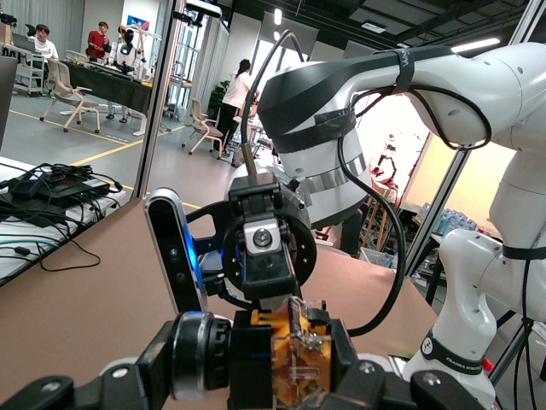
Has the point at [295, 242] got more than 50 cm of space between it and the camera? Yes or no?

no

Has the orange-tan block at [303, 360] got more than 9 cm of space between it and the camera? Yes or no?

yes

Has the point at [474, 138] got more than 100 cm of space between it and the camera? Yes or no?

no

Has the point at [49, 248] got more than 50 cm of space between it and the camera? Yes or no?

yes

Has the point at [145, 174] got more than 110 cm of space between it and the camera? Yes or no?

yes

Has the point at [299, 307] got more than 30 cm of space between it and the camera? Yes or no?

no

